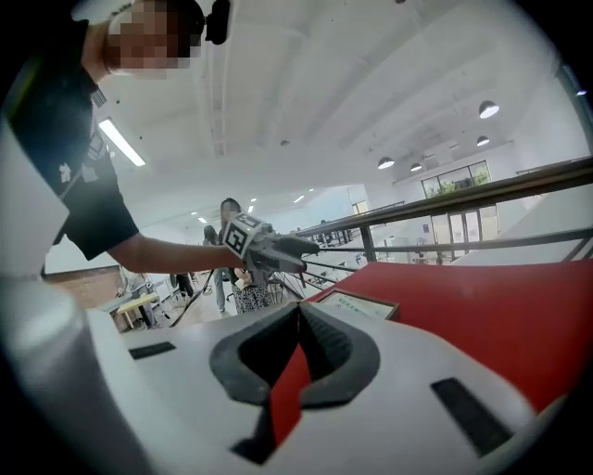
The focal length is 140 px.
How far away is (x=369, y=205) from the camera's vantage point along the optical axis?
5.213m

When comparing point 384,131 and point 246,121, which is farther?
point 384,131

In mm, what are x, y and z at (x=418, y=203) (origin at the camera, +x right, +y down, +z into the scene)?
(581, -143, 546)

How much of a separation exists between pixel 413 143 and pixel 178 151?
7002 mm

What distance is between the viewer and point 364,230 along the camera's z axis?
2.949 ft

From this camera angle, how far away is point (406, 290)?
1.311 feet

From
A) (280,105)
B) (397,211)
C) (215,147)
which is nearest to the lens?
(397,211)

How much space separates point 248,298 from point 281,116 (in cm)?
349.2

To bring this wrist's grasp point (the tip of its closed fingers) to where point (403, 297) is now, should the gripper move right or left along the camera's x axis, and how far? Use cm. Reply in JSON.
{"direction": "right", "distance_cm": 35.7}

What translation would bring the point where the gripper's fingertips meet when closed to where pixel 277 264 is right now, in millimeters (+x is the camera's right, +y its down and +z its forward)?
(-36, 13, 179)

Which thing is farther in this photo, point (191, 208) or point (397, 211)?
point (191, 208)

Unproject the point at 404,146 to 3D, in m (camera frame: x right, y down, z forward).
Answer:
(3.826, -3.136, 3.821)

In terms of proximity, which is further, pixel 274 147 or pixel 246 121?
pixel 274 147

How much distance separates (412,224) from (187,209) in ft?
26.654

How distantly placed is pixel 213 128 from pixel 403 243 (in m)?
7.548

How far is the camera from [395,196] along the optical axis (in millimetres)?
5837

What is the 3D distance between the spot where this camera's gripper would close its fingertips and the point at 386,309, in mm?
262

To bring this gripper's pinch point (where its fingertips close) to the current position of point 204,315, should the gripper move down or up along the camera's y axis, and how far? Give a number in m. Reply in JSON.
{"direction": "down", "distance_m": 1.643}

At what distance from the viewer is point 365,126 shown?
3211 millimetres

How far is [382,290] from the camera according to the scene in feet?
1.530

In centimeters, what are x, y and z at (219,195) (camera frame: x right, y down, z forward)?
(-196.6, -94.7, 315.5)

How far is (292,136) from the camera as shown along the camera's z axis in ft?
11.173

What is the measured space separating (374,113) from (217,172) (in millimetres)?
4313

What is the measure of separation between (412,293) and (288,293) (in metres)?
2.297

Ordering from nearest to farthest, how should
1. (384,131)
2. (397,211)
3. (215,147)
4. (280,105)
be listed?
1. (397,211)
2. (280,105)
3. (215,147)
4. (384,131)

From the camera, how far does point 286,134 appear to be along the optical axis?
10.647 ft

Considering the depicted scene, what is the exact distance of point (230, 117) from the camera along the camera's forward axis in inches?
85.35
